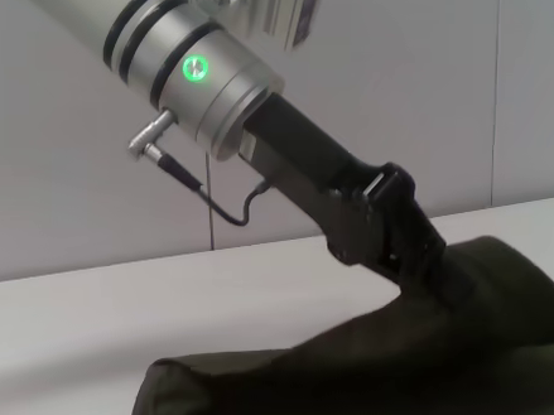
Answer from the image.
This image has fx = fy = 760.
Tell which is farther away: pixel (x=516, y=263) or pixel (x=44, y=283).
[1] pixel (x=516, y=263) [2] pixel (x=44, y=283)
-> 2
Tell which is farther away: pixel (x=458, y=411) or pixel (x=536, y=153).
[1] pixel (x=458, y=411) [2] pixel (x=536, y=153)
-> 2
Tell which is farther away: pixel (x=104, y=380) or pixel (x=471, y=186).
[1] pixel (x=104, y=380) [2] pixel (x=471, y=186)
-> 2
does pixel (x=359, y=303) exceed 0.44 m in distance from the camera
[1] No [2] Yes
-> 2
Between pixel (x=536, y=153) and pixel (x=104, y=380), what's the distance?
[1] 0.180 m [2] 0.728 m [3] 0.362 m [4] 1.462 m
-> 2
